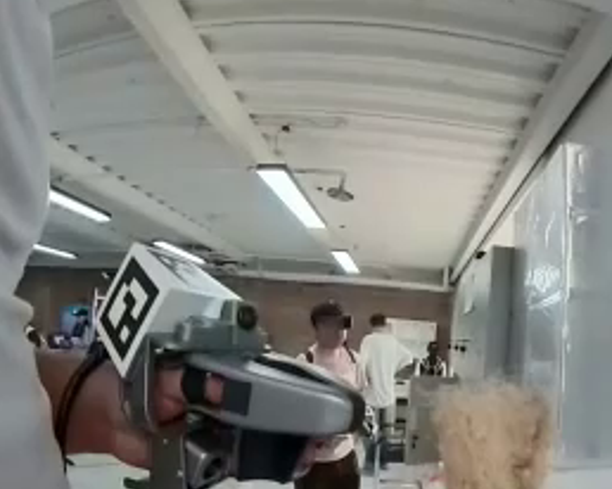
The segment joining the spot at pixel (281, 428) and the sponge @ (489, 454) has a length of 0.13 m.
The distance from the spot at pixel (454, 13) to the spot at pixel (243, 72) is 1.31 m.
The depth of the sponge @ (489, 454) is 0.08 m.
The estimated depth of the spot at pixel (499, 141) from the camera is 2.31 m.
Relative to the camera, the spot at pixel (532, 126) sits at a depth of 1.86 m.
